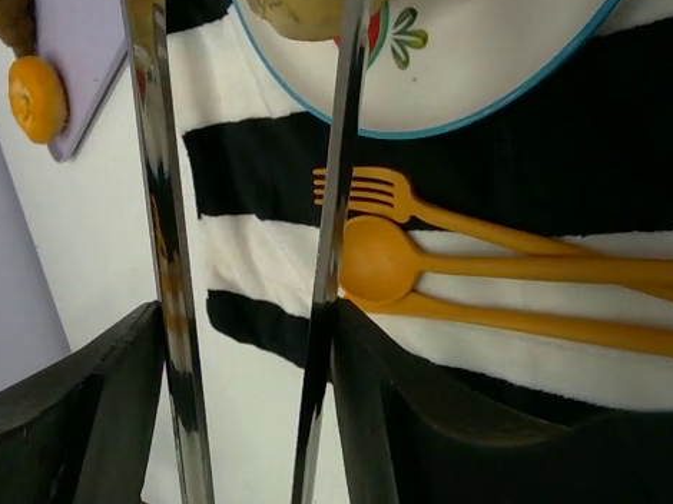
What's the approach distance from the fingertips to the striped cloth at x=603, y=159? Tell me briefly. To be level with the striped cloth at x=603, y=159, the gripper must still advance 4.5 cm.
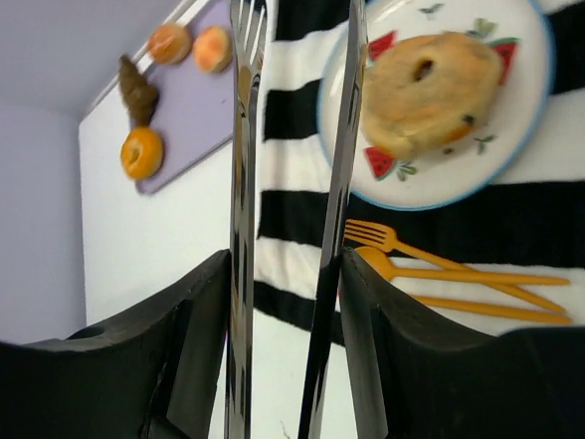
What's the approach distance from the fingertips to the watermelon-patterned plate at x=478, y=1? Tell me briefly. To be level with the watermelon-patterned plate at x=478, y=1, the gripper must still advance 22.9 cm.
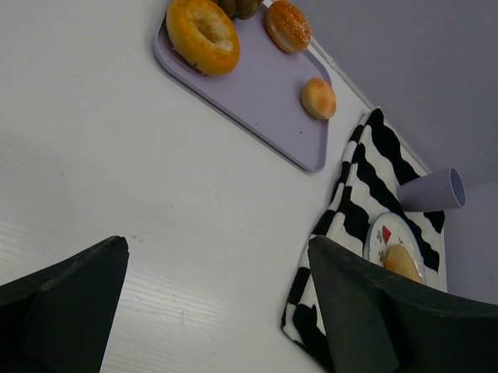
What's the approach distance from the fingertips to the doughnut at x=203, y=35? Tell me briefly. To be level with the doughnut at x=203, y=35, the gripper must still advance 28.8 cm.
